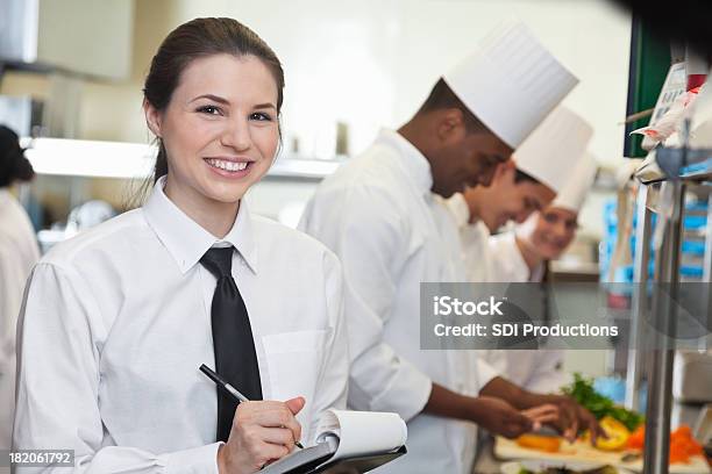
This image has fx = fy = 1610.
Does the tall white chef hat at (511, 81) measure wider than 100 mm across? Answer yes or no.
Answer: yes
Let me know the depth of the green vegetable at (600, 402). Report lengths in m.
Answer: approx. 4.20 m
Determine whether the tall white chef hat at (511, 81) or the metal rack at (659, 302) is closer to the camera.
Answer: the metal rack
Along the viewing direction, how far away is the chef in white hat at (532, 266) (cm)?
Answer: approx. 469 cm
